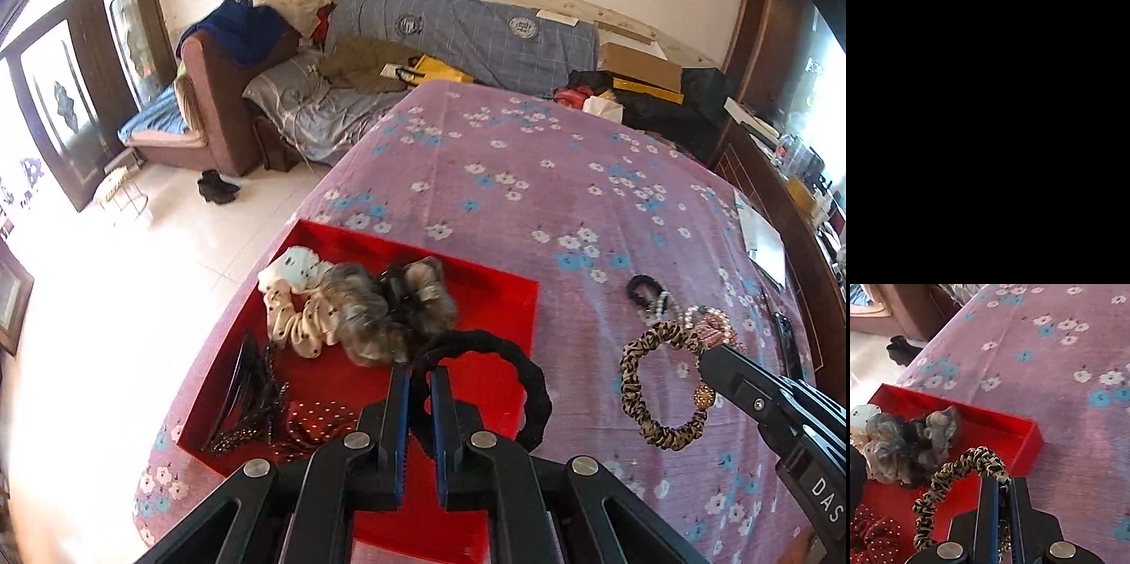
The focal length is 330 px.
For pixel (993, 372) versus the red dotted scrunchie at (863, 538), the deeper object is pixel (993, 372).
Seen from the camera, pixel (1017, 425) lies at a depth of thirty-two centimetres.
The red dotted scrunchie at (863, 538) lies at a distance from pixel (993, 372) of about twenty-six centimetres.
